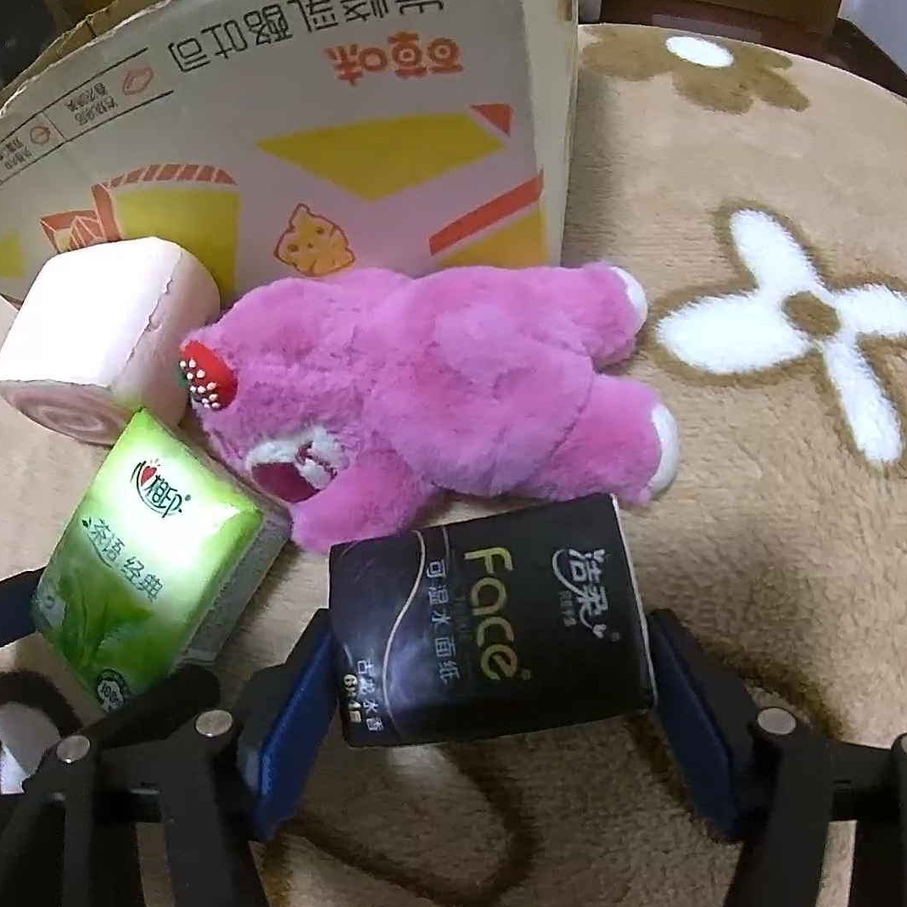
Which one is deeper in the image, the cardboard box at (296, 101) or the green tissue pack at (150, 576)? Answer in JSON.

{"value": "green tissue pack"}

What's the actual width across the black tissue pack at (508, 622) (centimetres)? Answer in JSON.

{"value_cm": 4.3}

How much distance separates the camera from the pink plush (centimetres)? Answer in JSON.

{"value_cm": 10.5}

